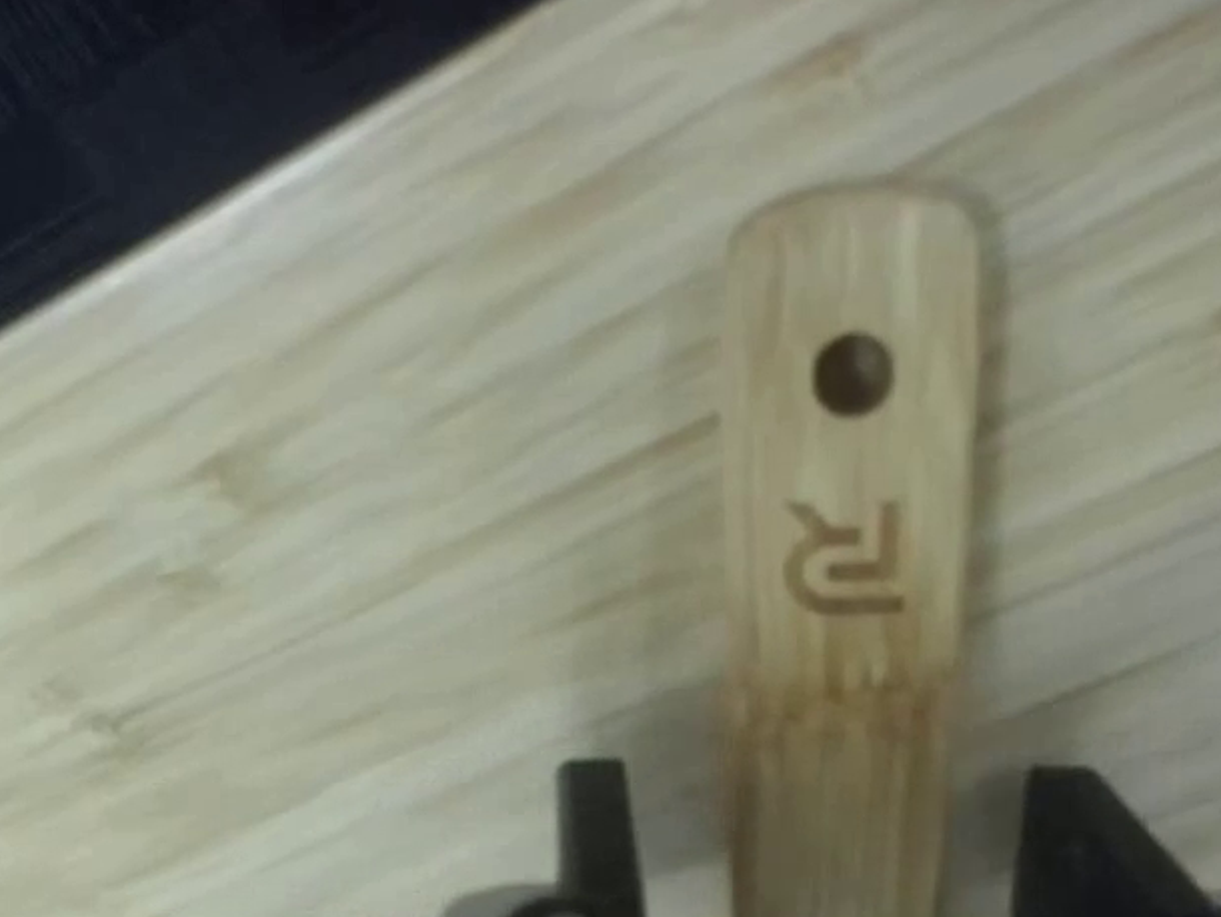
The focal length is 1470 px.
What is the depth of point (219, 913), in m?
0.193
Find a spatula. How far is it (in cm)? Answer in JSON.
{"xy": [843, 653], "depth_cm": 15.2}
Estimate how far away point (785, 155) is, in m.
0.146
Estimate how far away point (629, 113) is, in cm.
14.4
